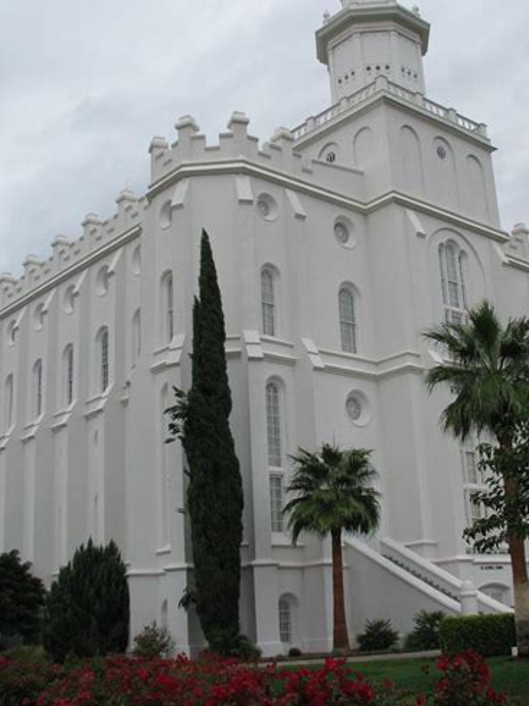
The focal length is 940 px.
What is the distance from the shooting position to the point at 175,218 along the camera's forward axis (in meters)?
32.1

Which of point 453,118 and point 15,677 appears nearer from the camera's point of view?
point 15,677

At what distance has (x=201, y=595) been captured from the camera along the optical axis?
25.6 m

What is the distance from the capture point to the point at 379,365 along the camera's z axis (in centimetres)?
3387

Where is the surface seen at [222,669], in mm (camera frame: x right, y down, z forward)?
(-456, 3473, 10553)

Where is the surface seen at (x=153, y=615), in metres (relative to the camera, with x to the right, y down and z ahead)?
(-3.27, 7.76, 28.37)

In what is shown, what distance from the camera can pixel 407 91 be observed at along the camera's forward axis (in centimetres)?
3742

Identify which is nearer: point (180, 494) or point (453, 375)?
point (453, 375)

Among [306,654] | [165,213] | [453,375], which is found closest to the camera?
[453,375]

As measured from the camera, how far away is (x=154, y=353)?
31566 millimetres

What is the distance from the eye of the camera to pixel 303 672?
27.2 feet

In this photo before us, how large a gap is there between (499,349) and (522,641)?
6.51 meters

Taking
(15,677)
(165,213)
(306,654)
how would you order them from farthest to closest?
(165,213), (306,654), (15,677)

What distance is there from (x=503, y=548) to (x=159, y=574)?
38.5 ft

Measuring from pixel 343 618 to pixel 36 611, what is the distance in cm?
1591

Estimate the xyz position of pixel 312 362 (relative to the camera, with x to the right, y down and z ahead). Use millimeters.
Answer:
(1548, 301, 30680)

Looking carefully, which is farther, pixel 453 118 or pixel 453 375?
pixel 453 118

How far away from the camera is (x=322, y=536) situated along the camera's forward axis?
85.6 ft

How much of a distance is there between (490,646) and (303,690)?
15656 mm

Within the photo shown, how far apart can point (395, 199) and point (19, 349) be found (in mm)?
19861

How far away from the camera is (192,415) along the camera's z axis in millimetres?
26519

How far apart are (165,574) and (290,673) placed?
2027cm

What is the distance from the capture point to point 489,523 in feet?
57.8
